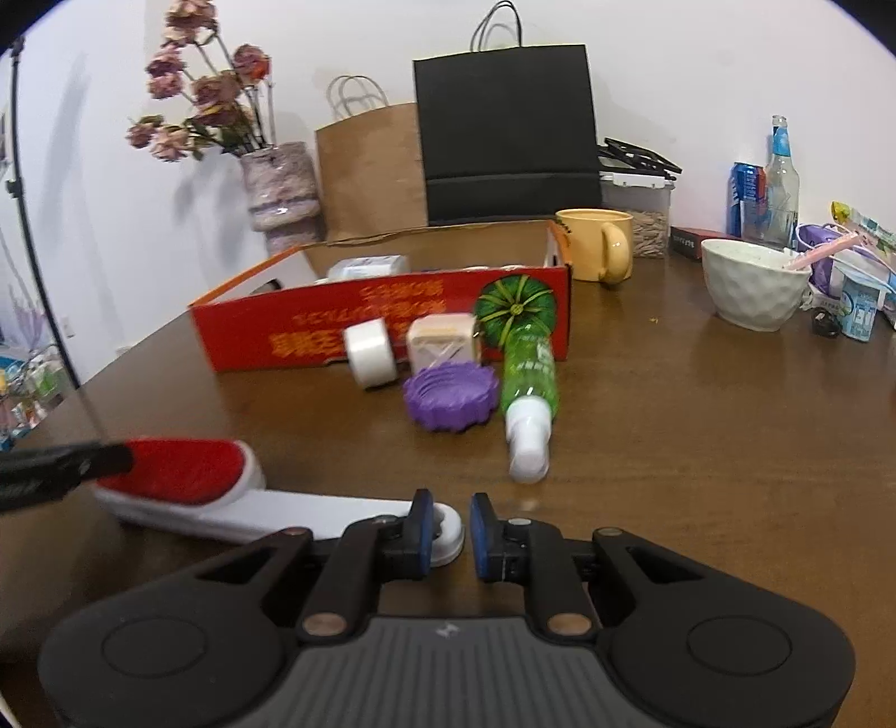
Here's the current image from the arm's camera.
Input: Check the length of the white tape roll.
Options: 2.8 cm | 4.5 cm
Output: 4.5 cm
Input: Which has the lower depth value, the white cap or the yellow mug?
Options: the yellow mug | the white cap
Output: the white cap
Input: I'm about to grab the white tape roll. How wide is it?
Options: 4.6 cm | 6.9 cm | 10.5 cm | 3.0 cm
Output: 3.0 cm
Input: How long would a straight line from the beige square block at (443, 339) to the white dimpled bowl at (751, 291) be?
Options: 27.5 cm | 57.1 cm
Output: 27.5 cm
